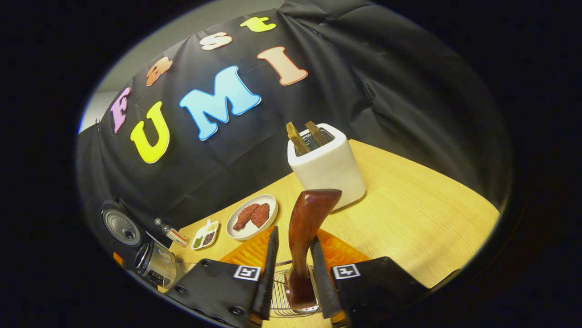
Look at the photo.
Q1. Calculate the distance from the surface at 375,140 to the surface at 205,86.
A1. about 934 millimeters

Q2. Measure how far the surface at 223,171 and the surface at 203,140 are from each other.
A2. about 200 millimeters

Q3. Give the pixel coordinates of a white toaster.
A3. 327,168

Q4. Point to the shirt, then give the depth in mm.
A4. I'd need a view that shows the shirt, and this one doesn't.

